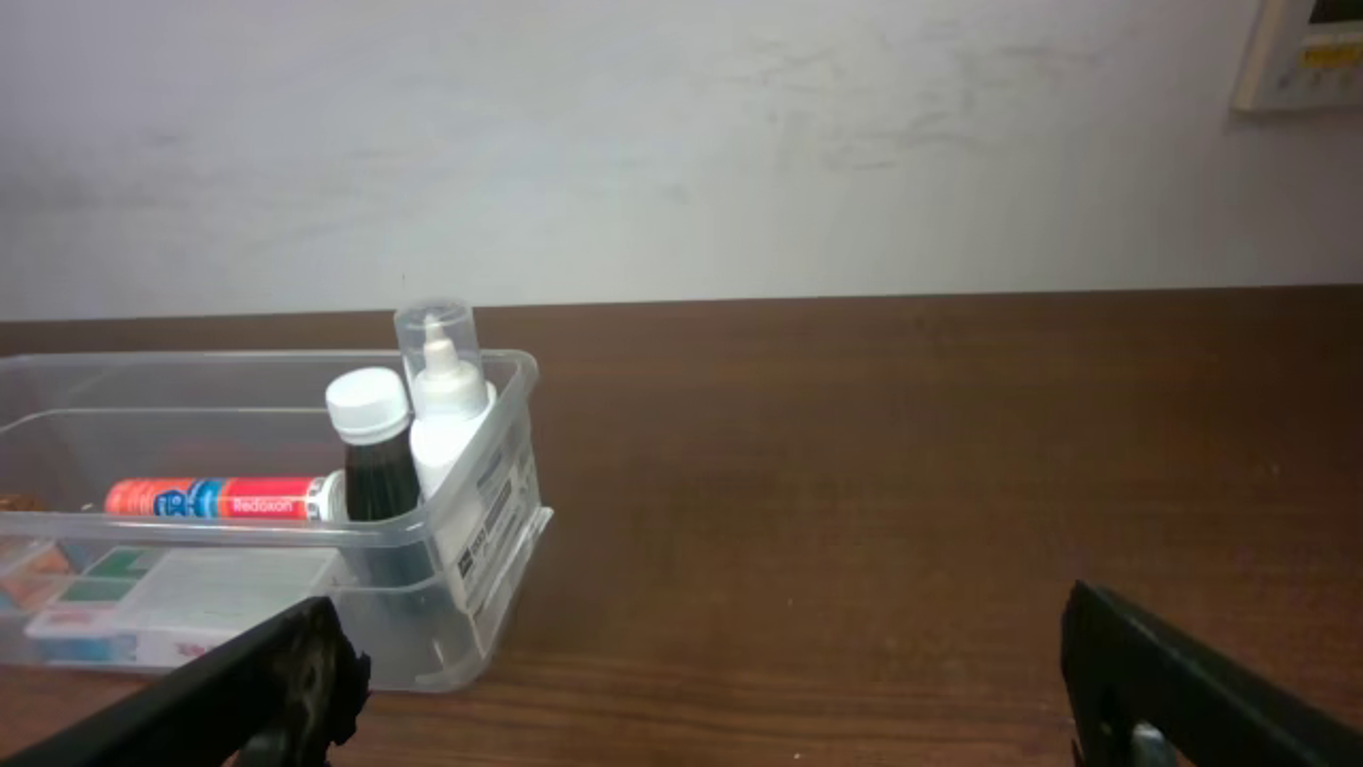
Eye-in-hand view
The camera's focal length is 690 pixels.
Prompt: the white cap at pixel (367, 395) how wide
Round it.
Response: 0.03m

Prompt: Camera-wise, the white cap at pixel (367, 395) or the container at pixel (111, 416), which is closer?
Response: the white cap

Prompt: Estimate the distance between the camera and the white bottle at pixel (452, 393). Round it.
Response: 0.28m

